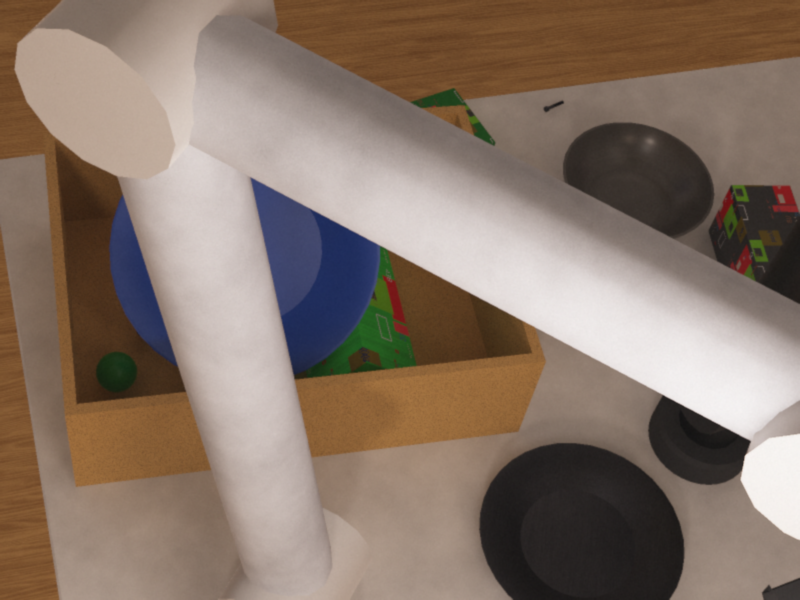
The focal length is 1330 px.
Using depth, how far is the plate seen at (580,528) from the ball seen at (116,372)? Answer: About 43.2cm.
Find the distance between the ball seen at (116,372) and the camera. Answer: About 117.2cm.
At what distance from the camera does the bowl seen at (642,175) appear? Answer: About 143.2cm.
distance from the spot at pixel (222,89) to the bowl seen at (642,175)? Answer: About 92.5cm.
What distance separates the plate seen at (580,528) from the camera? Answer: About 117.6cm.
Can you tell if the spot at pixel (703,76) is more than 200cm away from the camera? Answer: No.
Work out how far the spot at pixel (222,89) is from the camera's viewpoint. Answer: About 57.2cm.
